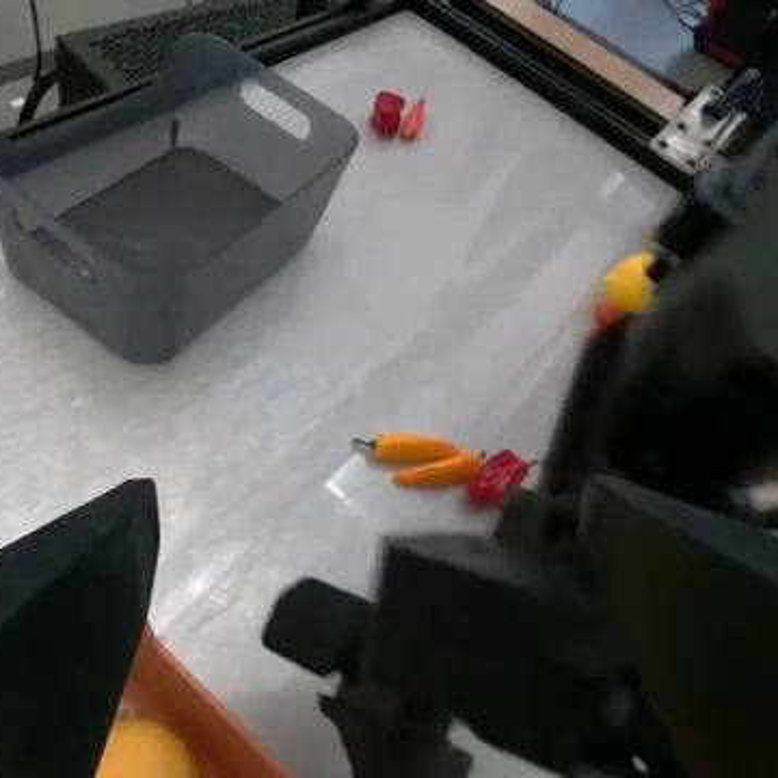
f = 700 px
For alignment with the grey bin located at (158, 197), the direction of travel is left.
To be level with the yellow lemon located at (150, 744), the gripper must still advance 91 millimetres.
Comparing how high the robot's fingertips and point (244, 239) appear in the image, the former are lower.
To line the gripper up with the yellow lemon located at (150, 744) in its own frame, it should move 64 millimetres to the left and 143 millimetres down.
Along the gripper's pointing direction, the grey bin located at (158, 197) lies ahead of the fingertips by 389 millimetres.
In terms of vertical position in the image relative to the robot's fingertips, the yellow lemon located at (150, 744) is further down.
